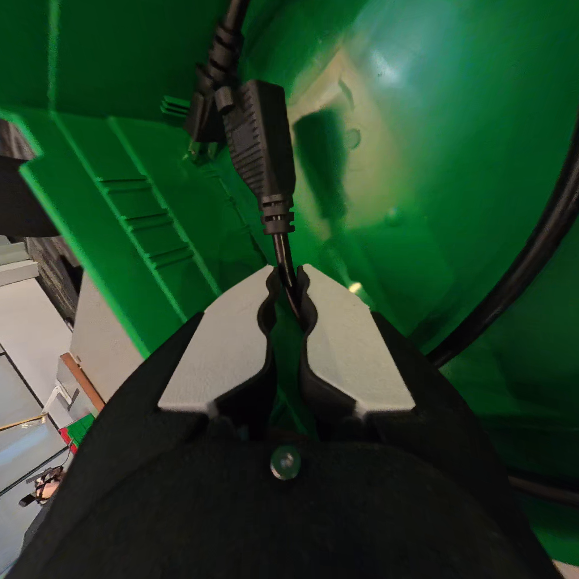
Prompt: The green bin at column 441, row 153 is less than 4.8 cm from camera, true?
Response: no

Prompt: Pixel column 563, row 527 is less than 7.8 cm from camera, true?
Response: no

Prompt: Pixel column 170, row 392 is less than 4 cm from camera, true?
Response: no

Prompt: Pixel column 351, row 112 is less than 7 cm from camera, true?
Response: no

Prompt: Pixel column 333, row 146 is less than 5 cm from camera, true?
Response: no

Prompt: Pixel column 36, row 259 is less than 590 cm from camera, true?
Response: yes

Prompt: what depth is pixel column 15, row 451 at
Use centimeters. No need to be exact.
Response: 308

